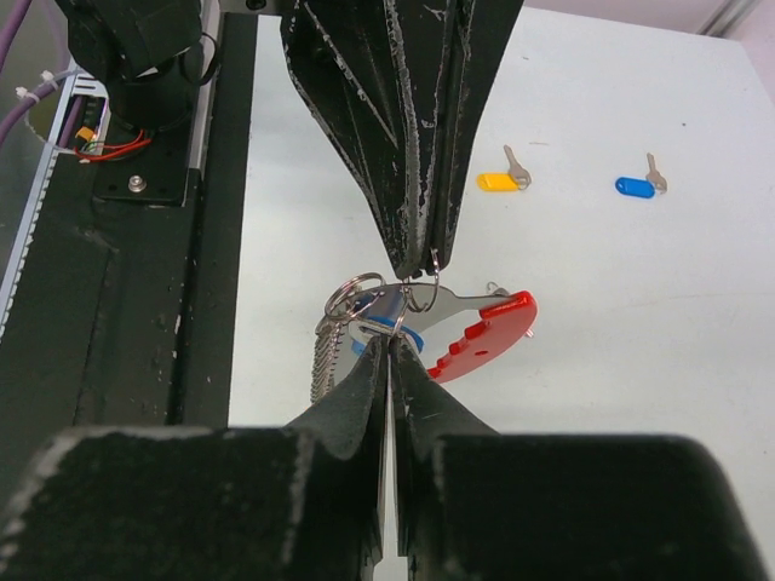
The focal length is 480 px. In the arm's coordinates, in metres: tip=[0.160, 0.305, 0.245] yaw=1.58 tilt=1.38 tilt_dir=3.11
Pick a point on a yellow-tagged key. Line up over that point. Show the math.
Yellow-tagged key: at (491, 182)
Going straight down, the gripper lands at: (327, 458)
Offset right in the image ~ 0.150 m
Offset up in the image ~ 0.275 m
Image right, in the arm's axes = (cos(yaw), sin(yaw)) = (cos(1.58), sin(1.58)) = (-0.009, 1.000)
Image up, in the arm's axes = (-sin(yaw), cos(yaw)) = (-1.000, -0.009)
Move = offset right * image right + offset up * image up = 0.150 * (-0.009, 1.000) + 0.275 * (-1.000, -0.009) = (-0.276, 0.148) m
Goal = tip + move = (0.160, 0.305) + (-0.276, 0.148) = (-0.116, 0.453) m
Length of the move = sqrt((-0.276)**2 + 0.148**2) = 0.313 m
Lined up before the move (within 0.02 m)? 0.313 >= 0.02, so no
